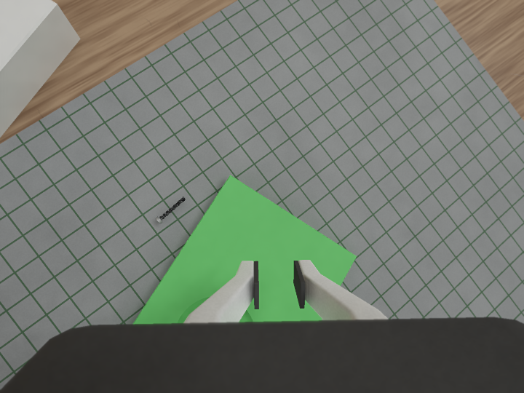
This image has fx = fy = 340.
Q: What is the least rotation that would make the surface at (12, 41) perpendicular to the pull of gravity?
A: about 0°
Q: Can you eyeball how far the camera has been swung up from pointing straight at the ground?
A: about 11°
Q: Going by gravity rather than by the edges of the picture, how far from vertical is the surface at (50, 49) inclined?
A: about 0°
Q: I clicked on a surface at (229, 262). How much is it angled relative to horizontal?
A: about 0°
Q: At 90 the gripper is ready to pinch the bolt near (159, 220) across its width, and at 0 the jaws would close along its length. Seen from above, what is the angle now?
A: about 42°
